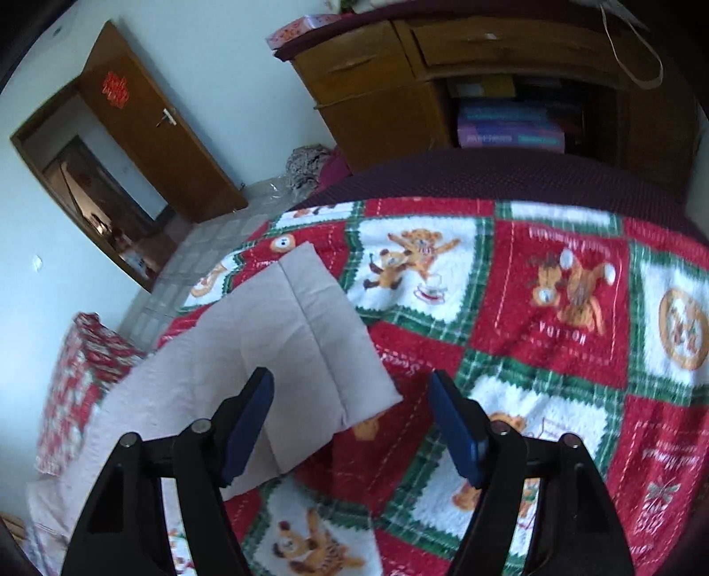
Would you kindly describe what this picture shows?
A tilted view of a bedroom shows a gripper's two dark fingers over a bed with a colorful cartoon-animal cover and a pale quilted cloth, with a wooden desk and an open door in the background.
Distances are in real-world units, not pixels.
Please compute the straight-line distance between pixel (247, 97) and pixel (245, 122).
0.19 m
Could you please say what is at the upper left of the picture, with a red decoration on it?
An open brown door
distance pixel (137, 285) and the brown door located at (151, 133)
1.22 m
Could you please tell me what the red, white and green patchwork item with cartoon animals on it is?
A patterned blanket or bedspread
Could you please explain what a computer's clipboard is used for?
It temporarily holds copied or cut data so that it can be pasted elsewhere.
